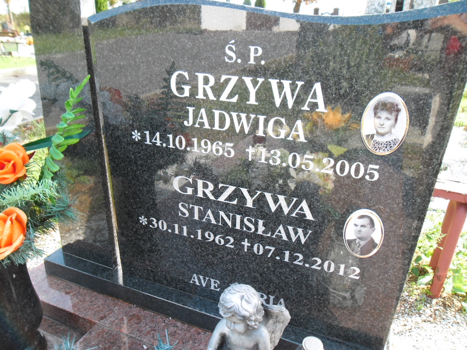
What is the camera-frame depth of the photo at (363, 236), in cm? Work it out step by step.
Edges: (363, 209), (363, 257)
Physical size across the view ~ 10.7 cm
Size in pixels = 257 - 209 = 48 px
Focal length ~ 360 px
Depth = focal length * physical size / size in pixels = 360 * 10.7 / 48 = 80.2 cm
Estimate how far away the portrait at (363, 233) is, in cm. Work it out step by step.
Edges: (363, 209), (363, 257)
Physical size across the view ~ 10.7 cm
Size in pixels = 257 - 209 = 48 px
Depth = focal length * physical size / size in pixels = 360 * 10.7 / 48 = 80.2 cm
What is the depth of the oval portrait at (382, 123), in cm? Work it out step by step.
Edges: (384, 92), (384, 155)
Physical size across the view ~ 12.0 cm
Size in pixels = 155 - 92 = 63 px
Depth = focal length * physical size / size in pixels = 360 * 12.0 / 63 = 68.6 cm
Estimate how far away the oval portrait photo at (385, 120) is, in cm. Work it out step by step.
Edges: (385, 92), (385, 154)
Physical size across the view ~ 12.0 cm
Size in pixels = 154 - 92 = 62 px
Depth = focal length * physical size / size in pixels = 360 * 12.0 / 62 = 69.7 cm
